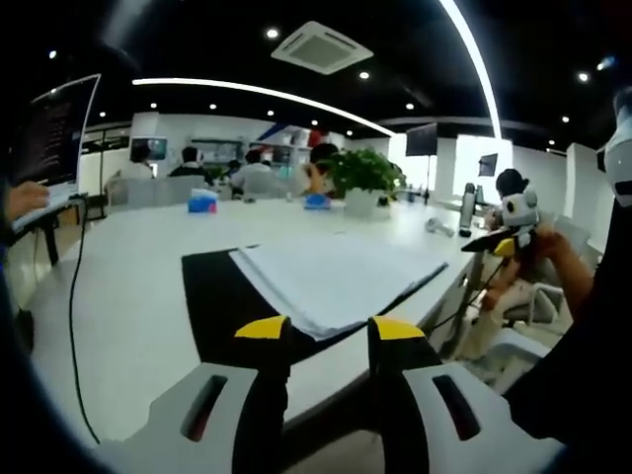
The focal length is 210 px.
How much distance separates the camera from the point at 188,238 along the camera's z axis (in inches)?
17.85

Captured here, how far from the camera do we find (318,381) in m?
0.145

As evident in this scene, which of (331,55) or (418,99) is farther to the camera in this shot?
(418,99)

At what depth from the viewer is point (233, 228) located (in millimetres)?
583

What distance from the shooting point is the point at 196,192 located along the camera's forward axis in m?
0.758

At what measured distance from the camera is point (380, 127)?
547.3 cm

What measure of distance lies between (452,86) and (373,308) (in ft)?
13.967

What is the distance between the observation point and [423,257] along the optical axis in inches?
17.43

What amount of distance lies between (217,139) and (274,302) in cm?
538.9

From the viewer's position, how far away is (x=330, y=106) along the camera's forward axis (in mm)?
4634

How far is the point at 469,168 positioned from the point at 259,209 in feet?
17.164

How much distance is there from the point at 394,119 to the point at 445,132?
1.482m

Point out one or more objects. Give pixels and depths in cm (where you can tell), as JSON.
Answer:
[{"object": "black mat", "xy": [212, 296], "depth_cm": 24.5}, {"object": "potted plant", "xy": [363, 183], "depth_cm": 86.2}, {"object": "bound document", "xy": [336, 281], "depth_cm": 31.9}, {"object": "bottle", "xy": [467, 207], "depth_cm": 90.3}, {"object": "white table", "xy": [128, 286]}, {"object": "laptop", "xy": [54, 138]}]

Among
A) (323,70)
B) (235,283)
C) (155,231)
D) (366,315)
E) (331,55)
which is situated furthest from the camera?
(323,70)

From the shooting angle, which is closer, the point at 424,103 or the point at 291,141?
the point at 424,103

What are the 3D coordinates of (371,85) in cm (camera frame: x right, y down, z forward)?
(92.1, -289.7, 335.6)

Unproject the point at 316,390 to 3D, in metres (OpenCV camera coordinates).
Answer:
(-0.007, 0.131, 0.135)

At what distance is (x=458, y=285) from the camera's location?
1.314ft
